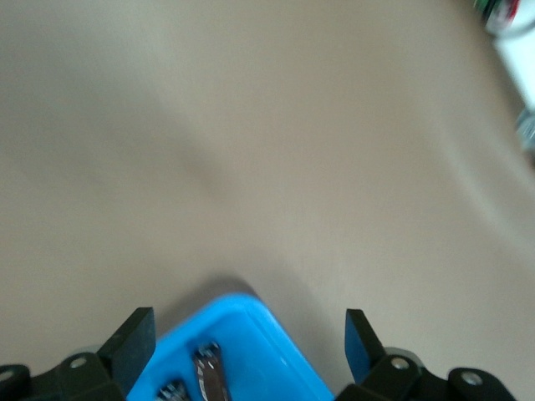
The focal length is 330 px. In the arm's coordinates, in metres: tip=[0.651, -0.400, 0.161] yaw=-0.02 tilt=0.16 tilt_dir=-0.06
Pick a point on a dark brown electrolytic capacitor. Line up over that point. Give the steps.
Dark brown electrolytic capacitor: pixel (206, 358)
Where the gripper would land: (234, 252)
Offset right in the image ≈ -0.030 m
Offset up in the image ≈ -0.095 m
Image right, in the arm's axes = (cos(yaw), sin(yaw)) = (cos(-0.02), sin(-0.02)) = (1.000, -0.020)
Image up, in the arm's axes = (-sin(yaw), cos(yaw)) = (0.020, 1.000)
Move = offset right · image right + offset up · image up = -0.030 · (1.000, -0.020) + (-0.095) · (0.020, 1.000) = (-0.032, -0.094) m
Target = tip + move = (0.651, -0.400) + (-0.032, -0.094) = (0.619, -0.494) m
Length of the move = √((-0.032)² + (-0.094)²) = 0.099 m
Lined up before the move (within 0.02 m)? 0.099 ≥ 0.02, so no
